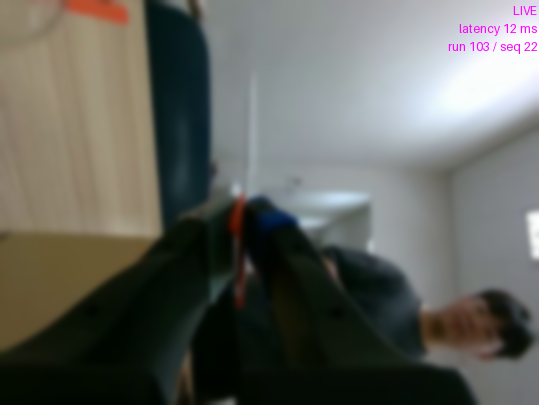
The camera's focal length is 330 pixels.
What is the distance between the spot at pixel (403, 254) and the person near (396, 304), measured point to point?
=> 1.79m
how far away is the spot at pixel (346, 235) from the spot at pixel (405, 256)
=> 0.66m
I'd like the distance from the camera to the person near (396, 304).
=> 1.05m
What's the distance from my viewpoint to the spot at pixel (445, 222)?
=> 2.75m
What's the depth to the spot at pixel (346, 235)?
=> 3.23m
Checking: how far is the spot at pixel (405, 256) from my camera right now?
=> 2.70m
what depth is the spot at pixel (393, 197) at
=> 2.81m
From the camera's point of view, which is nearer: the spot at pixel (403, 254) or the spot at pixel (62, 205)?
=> The spot at pixel (62, 205)
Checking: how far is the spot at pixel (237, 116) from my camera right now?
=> 2.14m
